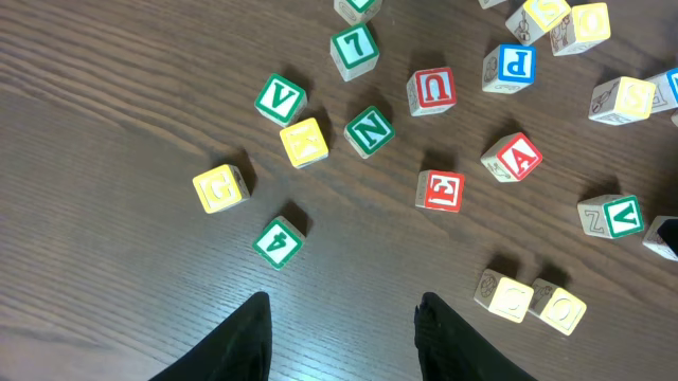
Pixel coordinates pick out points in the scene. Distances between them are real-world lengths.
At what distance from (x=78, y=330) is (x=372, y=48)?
0.339m

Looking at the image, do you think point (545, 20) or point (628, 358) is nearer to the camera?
point (545, 20)

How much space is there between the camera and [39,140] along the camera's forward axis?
0.949 ft

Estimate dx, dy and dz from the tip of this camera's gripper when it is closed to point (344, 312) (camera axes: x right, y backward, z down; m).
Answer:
(0.004, -0.203, 0.072)

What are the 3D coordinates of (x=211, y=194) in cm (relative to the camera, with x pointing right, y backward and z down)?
(-10.0, -26.4, 0.3)

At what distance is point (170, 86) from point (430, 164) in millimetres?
235

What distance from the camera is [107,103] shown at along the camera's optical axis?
29.1 centimetres

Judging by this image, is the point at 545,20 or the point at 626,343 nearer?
the point at 545,20

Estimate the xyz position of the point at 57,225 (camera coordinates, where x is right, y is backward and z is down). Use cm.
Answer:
(-24.1, -28.9, 3.0)

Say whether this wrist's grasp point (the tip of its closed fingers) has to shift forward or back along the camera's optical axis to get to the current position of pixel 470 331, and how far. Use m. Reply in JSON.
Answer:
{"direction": "back", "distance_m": 0.024}

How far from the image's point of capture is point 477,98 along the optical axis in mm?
303

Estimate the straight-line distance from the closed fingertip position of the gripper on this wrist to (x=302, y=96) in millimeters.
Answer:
204

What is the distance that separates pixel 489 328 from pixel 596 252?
119 mm

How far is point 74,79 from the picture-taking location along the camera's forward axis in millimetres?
291

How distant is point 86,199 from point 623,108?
453 millimetres

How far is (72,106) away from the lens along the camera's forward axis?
0.290 metres

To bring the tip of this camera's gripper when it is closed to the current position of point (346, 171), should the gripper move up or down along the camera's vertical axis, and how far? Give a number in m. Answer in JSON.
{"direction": "up", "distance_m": 0.050}

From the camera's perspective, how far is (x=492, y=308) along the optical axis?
273 mm

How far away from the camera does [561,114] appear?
0.306 m

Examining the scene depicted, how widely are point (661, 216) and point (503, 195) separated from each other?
146 millimetres

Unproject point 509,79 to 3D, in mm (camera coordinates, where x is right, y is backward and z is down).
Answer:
(133, -273, -88)

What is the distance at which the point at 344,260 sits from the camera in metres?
0.298

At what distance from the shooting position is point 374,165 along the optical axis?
29.9 cm

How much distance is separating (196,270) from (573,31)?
0.370 meters
